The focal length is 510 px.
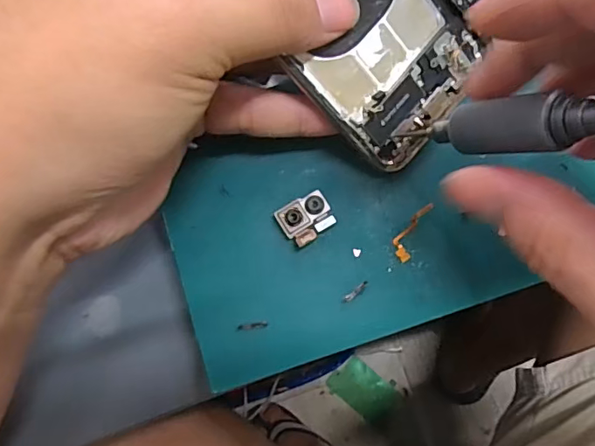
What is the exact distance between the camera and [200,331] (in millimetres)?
188

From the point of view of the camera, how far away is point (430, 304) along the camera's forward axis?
0.186 metres

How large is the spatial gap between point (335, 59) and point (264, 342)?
10.4cm

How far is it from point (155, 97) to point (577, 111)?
0.354 feet

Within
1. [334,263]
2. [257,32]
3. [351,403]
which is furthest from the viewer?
[351,403]

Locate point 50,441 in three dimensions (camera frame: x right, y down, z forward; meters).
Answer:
(-0.096, 0.084, 0.202)

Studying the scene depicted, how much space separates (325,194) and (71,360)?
0.121 metres

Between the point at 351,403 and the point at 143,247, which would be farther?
the point at 351,403

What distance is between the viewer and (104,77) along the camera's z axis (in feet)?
0.393

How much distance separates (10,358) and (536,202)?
0.527ft

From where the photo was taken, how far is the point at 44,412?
0.205m

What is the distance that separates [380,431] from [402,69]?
2.641 feet

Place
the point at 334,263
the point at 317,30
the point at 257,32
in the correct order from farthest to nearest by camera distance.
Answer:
1. the point at 334,263
2. the point at 317,30
3. the point at 257,32

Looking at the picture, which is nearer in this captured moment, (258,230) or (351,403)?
(258,230)

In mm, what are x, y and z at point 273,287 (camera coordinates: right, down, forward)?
(-8, 24, 190)

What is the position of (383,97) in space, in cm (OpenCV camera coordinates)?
(3.2, -4.6, 18.9)

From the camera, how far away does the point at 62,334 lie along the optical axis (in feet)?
0.681

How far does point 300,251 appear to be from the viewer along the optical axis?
0.630 feet

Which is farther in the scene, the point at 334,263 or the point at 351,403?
the point at 351,403

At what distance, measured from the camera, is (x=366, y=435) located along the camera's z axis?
86.8 centimetres

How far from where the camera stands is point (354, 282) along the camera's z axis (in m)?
0.189

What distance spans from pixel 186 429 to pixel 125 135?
347mm

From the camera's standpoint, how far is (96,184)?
131 mm
